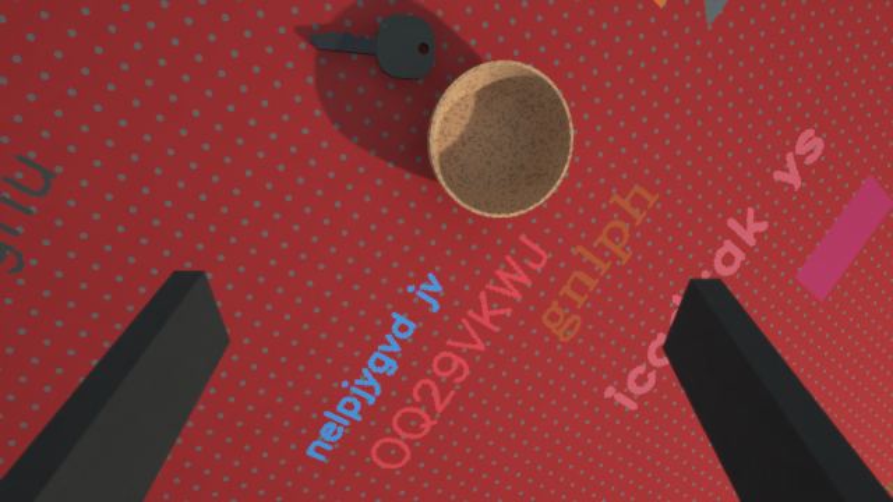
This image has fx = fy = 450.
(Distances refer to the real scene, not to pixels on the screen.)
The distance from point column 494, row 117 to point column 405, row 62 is 4 cm.
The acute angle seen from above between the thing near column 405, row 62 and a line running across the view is 2°.
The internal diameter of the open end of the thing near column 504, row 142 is 5 cm.
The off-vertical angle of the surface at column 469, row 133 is 90°.
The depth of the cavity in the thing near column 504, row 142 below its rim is 2 cm.
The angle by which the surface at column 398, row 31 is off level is 0°.
